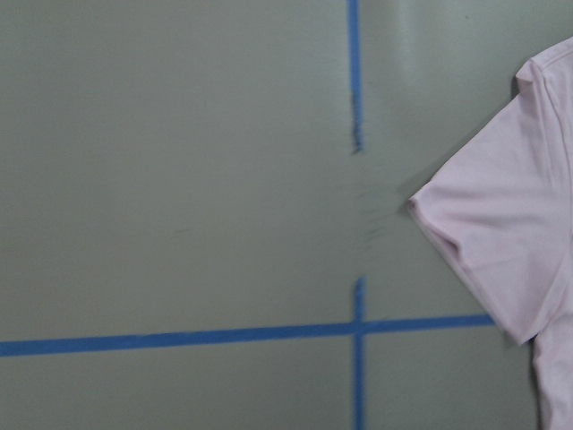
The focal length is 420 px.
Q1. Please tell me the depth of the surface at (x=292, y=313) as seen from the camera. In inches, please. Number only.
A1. 13.3

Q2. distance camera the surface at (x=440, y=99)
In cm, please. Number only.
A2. 39.4

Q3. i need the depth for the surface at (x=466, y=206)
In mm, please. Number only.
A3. 388

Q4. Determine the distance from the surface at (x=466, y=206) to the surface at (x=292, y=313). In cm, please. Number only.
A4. 19.2

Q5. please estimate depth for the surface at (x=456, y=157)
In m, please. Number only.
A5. 0.390

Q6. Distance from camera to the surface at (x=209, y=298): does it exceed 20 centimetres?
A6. Yep

